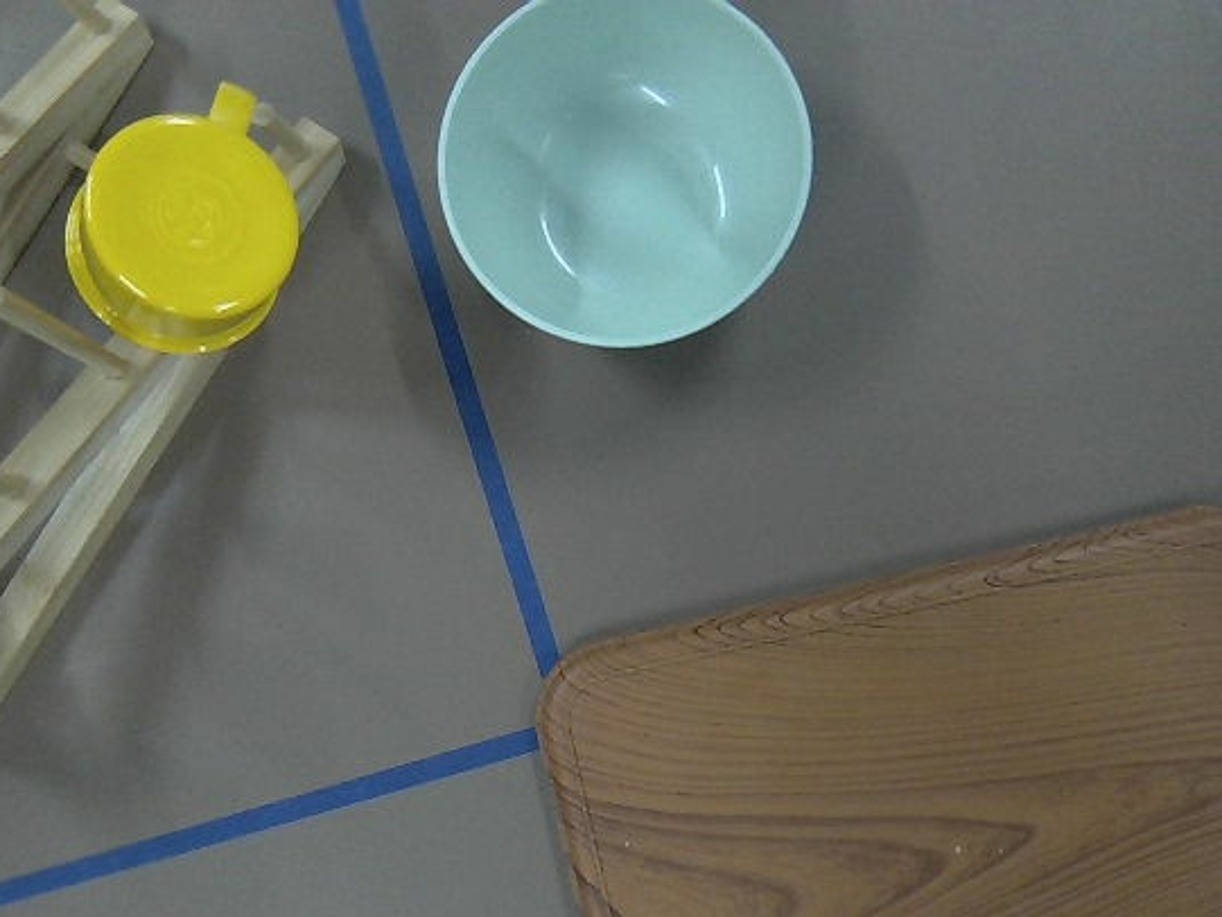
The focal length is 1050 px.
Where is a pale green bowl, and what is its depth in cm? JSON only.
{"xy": [624, 152], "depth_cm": 42.2}
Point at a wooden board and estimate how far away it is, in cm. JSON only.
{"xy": [965, 823], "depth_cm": 40.6}
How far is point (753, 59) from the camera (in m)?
0.38
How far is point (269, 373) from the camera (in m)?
0.44
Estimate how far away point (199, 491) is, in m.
0.44
